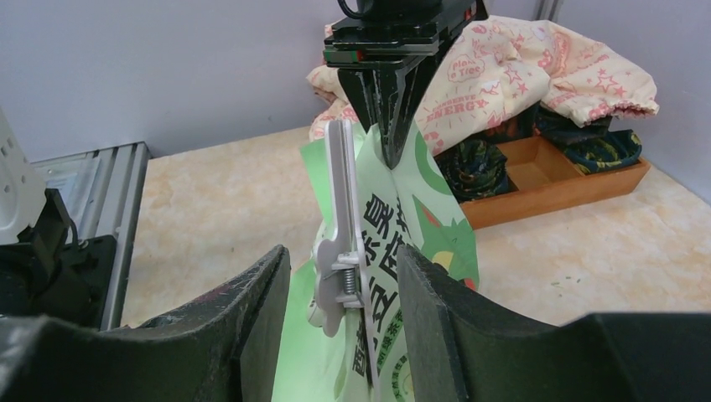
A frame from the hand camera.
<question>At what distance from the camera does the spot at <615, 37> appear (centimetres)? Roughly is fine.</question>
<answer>Estimated at 54cm.</answer>
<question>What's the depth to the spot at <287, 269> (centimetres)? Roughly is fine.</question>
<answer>I'd say 14cm.</answer>
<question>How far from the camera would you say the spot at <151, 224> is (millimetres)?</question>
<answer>Approximately 473mm.</answer>
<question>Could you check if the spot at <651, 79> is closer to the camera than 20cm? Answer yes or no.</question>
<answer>No</answer>
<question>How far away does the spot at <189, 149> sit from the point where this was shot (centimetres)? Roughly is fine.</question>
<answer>Looks like 64cm.</answer>
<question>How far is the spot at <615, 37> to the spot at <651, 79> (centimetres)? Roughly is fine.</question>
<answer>It comes to 13cm.</answer>
